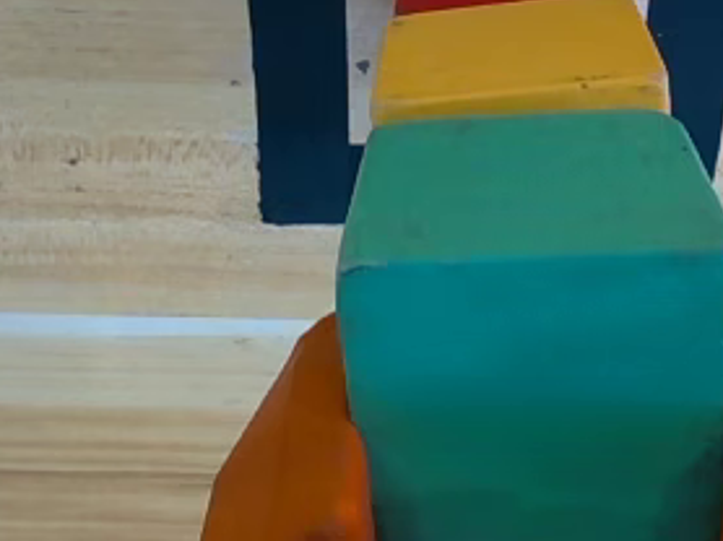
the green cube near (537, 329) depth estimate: 4.2 in
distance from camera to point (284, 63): 8.6 in
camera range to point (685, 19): 8.1 in
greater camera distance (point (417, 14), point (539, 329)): point (417, 14)
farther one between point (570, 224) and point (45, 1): point (45, 1)
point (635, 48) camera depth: 5.6 in
